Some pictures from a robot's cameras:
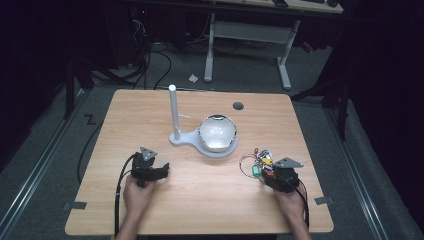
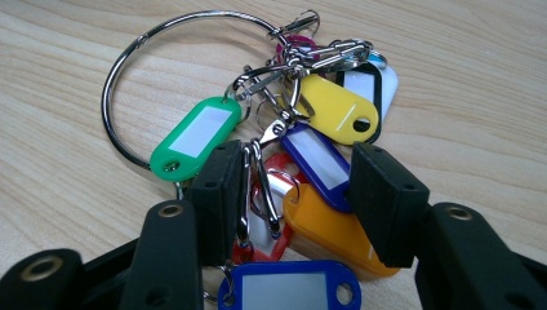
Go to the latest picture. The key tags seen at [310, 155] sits 110 millimetres from the camera.
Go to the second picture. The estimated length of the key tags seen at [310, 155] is 32 millimetres.
